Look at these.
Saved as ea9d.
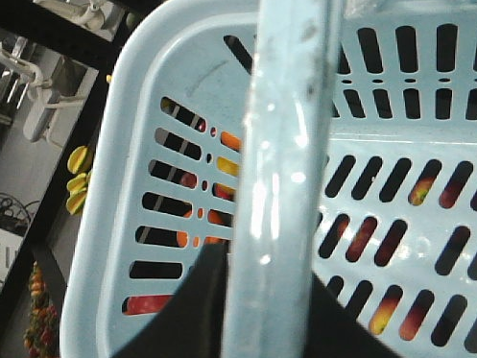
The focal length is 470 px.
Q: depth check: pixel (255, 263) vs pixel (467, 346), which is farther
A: pixel (467, 346)
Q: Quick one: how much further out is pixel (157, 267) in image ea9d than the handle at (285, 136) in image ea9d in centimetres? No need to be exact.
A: approx. 18 cm
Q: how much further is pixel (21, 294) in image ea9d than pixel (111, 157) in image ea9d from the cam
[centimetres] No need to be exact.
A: approx. 152 cm
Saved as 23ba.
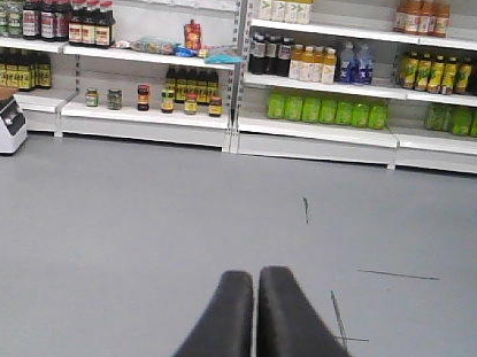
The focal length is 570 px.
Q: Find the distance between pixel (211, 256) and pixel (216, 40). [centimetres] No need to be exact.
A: approx. 165 cm
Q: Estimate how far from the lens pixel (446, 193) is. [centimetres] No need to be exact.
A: approx. 285 cm
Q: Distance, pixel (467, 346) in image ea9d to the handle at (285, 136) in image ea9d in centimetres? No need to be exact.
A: approx. 25 cm
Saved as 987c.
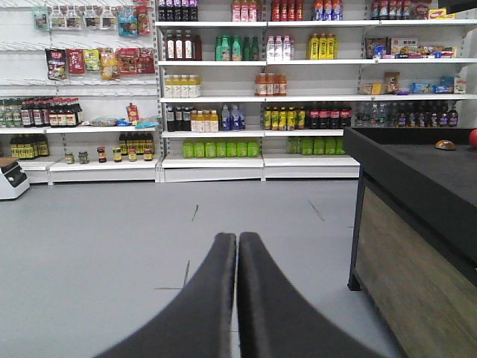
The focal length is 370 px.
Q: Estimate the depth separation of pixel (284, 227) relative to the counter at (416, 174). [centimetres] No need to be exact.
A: approx. 134 cm
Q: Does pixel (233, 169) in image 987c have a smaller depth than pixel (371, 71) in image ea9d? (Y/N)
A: N
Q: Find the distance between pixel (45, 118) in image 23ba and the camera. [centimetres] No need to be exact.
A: approx. 300 cm
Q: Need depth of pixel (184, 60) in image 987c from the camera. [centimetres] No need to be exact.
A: approx. 301 cm
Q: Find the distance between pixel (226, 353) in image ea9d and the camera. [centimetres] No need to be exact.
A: approx. 8 cm
